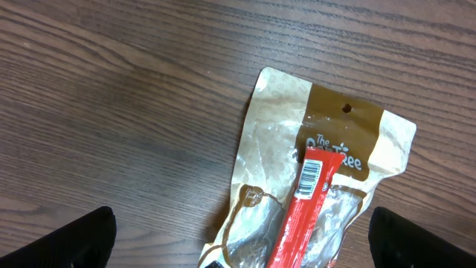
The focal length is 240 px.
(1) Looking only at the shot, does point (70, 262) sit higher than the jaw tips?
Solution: No.
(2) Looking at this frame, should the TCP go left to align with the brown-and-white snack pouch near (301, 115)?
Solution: No.
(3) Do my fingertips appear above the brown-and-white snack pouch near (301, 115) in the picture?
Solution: No.
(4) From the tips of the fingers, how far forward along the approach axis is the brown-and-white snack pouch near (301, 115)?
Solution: 115mm.
